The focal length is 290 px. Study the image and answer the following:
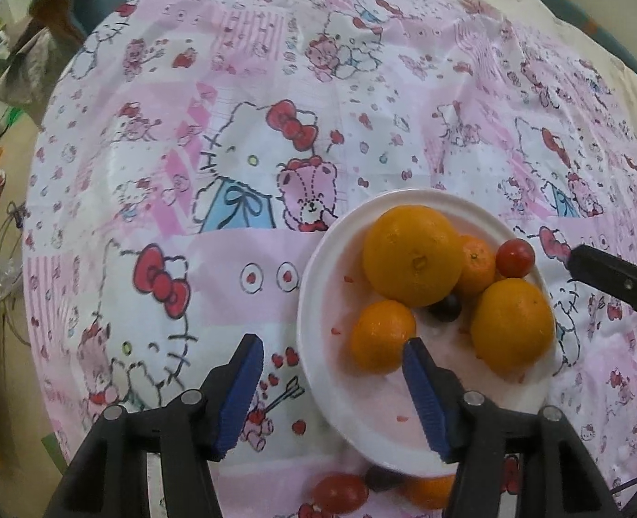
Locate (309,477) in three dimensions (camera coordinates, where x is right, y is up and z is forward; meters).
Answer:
(-0.008, -0.135, 0.140)

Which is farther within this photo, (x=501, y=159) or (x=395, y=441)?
(x=501, y=159)

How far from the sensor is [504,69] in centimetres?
28.0

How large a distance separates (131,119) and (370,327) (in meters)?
0.258

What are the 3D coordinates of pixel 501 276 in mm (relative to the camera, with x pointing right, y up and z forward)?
(131, -11, 175)

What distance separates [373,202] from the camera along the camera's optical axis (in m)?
0.186

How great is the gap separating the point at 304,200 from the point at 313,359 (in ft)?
0.351

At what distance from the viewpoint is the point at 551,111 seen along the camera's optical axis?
0.260 metres

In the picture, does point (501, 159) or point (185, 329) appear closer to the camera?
point (185, 329)

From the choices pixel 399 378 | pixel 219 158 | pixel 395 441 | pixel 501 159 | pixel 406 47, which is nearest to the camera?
pixel 395 441

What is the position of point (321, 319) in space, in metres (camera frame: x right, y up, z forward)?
(0.002, -0.035, 0.163)

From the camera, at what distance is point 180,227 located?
0.576 ft

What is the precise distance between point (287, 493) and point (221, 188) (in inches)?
8.21

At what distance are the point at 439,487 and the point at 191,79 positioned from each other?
0.385m

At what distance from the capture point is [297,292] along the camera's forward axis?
17.4 cm

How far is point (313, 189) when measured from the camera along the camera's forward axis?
199mm

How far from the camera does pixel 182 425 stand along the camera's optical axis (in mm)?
61

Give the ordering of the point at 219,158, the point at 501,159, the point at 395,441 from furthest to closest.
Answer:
the point at 501,159, the point at 219,158, the point at 395,441

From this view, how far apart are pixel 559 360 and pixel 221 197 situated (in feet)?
0.983

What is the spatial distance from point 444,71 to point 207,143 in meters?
0.275

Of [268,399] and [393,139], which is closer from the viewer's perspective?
[268,399]

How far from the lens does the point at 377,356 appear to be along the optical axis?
144mm

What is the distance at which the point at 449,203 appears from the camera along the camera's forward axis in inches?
7.79
